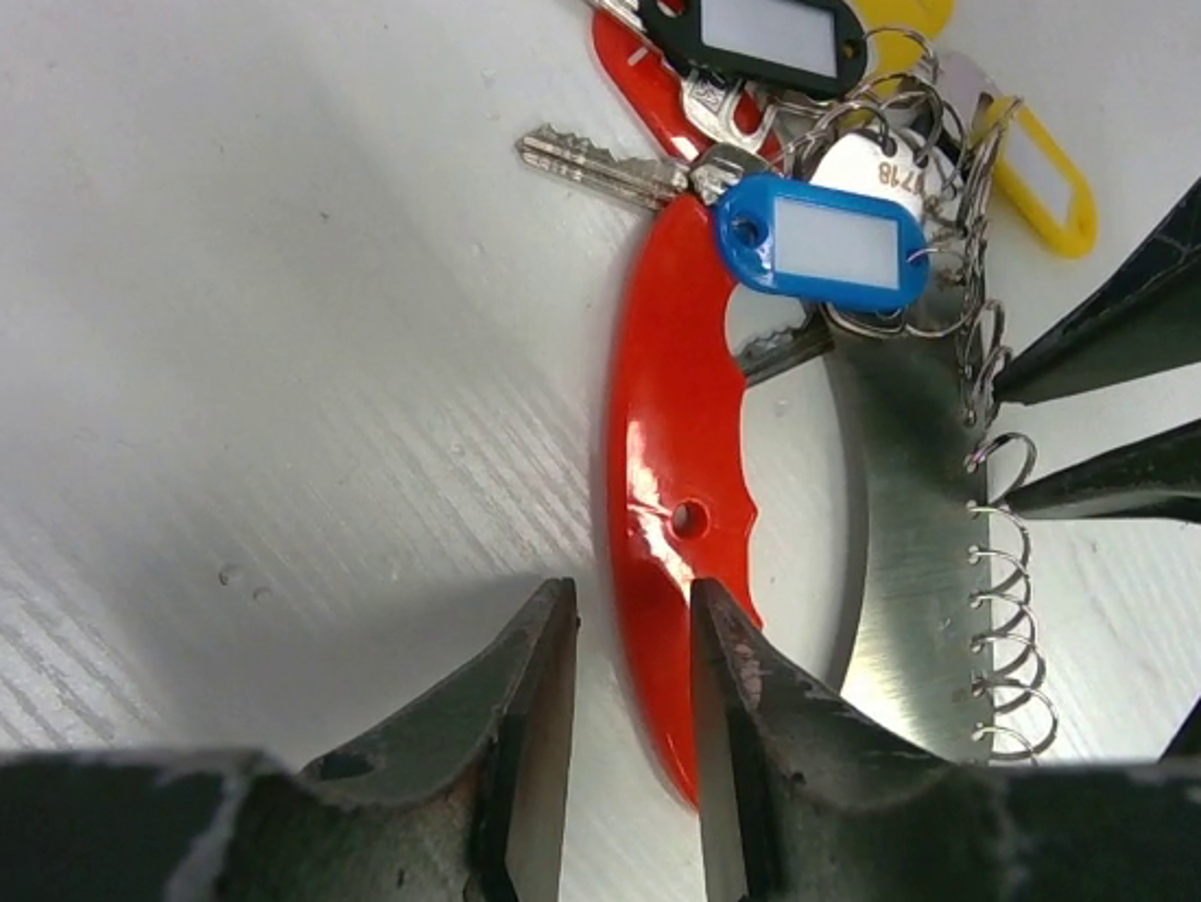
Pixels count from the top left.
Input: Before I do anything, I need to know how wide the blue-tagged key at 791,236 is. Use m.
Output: 0.021 m
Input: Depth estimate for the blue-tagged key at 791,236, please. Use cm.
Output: 15.8 cm
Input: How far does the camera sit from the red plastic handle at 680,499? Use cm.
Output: 15.6 cm
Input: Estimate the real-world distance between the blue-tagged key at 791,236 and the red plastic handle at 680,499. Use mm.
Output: 53 mm
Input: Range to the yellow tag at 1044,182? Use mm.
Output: 204 mm
